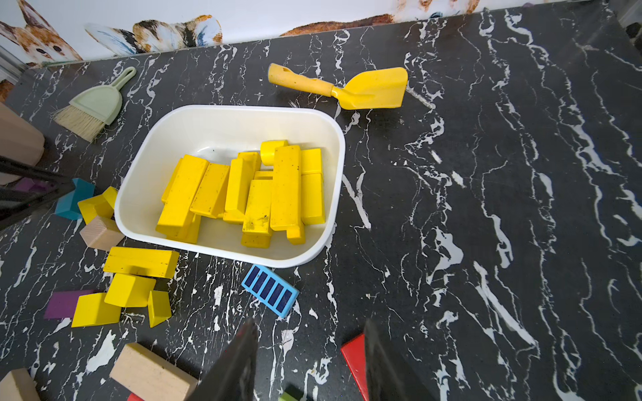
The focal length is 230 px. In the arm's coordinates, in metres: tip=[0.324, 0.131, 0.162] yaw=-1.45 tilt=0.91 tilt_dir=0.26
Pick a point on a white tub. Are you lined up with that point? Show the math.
White tub: at (210, 132)
Going straight down, the gripper lands at: (337, 321)
Offset right in the picture ≈ -0.163 m
Offset up in the picture ≈ 0.217 m
Picture right, in the arm's axes = (cos(yaw), sin(yaw)) = (cos(-1.45), sin(-1.45)) = (0.121, -0.993)
Picture up, in the arm's axes = (-sin(yaw), cos(yaw)) = (0.993, 0.121)
Move = offset right × picture right + offset up × picture up = -0.163 × (0.121, -0.993) + 0.217 × (0.993, 0.121) = (0.196, 0.188) m
Target = tip + move = (0.324, 0.131) + (0.196, 0.188) = (0.520, 0.319) m
Length of the move = √(0.196² + 0.188²) = 0.272 m
Lined up (within 0.02 m)? 0.272 ≥ 0.02, so no
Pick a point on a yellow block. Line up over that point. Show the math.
Yellow block: at (94, 312)
Going straight down, the gripper lands at: (337, 321)
Offset right in the picture ≈ -0.260 m
Offset up in the picture ≈ 0.004 m
Picture right, in the arm's axes = (cos(yaw), sin(yaw)) = (cos(-1.45), sin(-1.45)) = (0.121, -0.993)
Picture up, in the arm's axes = (-sin(yaw), cos(yaw)) = (0.993, 0.121)
Move = offset right × picture right + offset up × picture up = -0.260 × (0.121, -0.993) + 0.004 × (0.993, 0.121) = (-0.027, 0.259) m
Target = tip + move = (0.324, 0.131) + (-0.027, 0.259) = (0.297, 0.390) m
Length of the move = √((-0.027)² + 0.259²) = 0.260 m
Lined up before moving (within 0.02 m)? 0.260 ≥ 0.02, so no
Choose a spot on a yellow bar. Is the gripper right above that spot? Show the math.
Yellow bar: at (208, 204)
Going straight down, the gripper lands at: (337, 321)
Offset right in the picture ≈ -0.135 m
Offset up in the picture ≈ 0.109 m
Picture right, in the arm's axes = (cos(yaw), sin(yaw)) = (cos(-1.45), sin(-1.45)) = (0.121, -0.993)
Picture up, in the arm's axes = (-sin(yaw), cos(yaw)) = (0.993, 0.121)
Move = offset right × picture right + offset up × picture up = -0.135 × (0.121, -0.993) + 0.109 × (0.993, 0.121) = (0.092, 0.147) m
Target = tip + move = (0.324, 0.131) + (0.092, 0.147) = (0.416, 0.278) m
Length of the move = √(0.092² + 0.147²) = 0.173 m
Lined up (within 0.02 m)? 0.173 ≥ 0.02, so no
